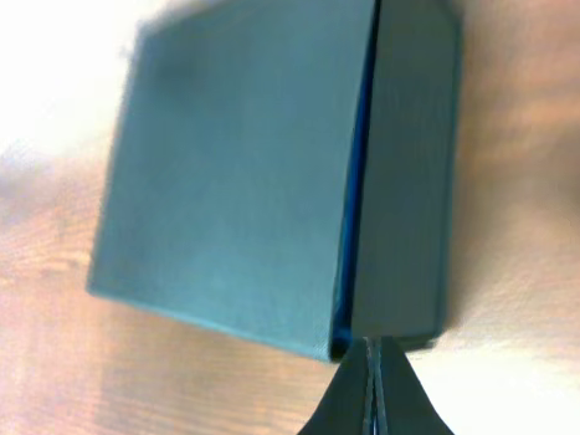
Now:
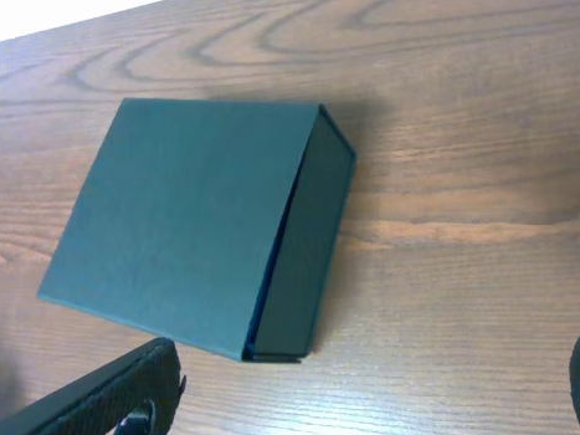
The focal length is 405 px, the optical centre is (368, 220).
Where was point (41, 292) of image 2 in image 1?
[92, 287]
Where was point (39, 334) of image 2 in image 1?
[139, 336]
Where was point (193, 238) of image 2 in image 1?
[237, 177]
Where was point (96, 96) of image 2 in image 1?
hidden
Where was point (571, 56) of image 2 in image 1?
out of view
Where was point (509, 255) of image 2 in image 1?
out of view
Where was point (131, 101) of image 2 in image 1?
[155, 32]
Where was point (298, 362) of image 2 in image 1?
[430, 346]
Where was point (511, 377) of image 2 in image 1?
out of view
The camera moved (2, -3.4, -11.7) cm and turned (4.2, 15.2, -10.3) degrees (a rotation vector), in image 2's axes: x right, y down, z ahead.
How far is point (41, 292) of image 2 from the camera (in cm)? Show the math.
Same point in image 1: (92, 287)
Lens distortion: small
Corrected for the turn = (92, 287) rotated by (-4.2, -15.2, 10.3) degrees = (-125, 264)
Parallax in x = -125 − 41 = -166 px
Pixels from centre = -125 − 368 = -493 px
Depth = (focal length × move right − pixels from centre × move ahead) / parallax = (405 × 2 − (-493) × (-11.7)) / (-166) = (810 − 5768.1) / (-166) = -4958.1 / (-166) = 29.9 cm
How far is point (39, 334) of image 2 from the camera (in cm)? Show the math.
Same point in image 1: (139, 336)
Lens distortion: small
Corrected for the turn = (139, 336) rotated by (-4.2, -15.2, 10.3) degrees = (-68, 335)
Parallax in x = -68 − 39 = -107 px
Pixels from centre = -68 − 368 = -436 px
Depth = (focal length × move right − pixels from centre × move ahead) / parallax = (405 × 2 − (-436) × (-11.7)) / (-107) = (810 − 5101.2) / (-107) = -4291.2 / (-107) = 40.1 cm
